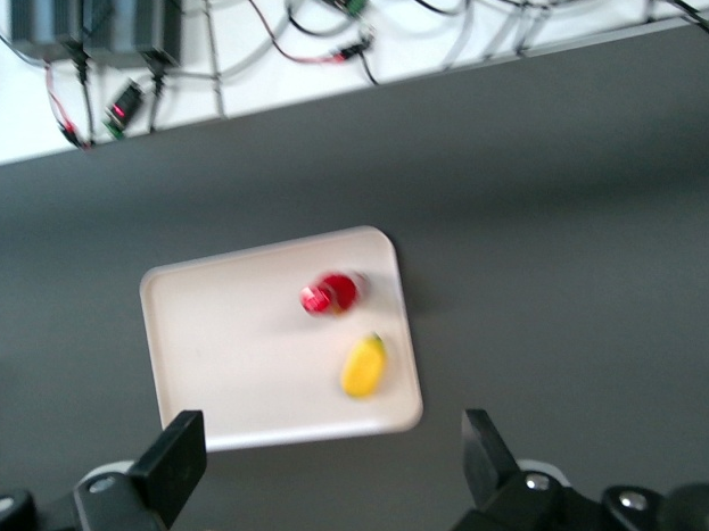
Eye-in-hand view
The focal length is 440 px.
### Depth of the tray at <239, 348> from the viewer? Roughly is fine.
24 inches

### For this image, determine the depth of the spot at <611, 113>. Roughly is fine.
21 inches

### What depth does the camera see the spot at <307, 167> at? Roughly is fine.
24 inches

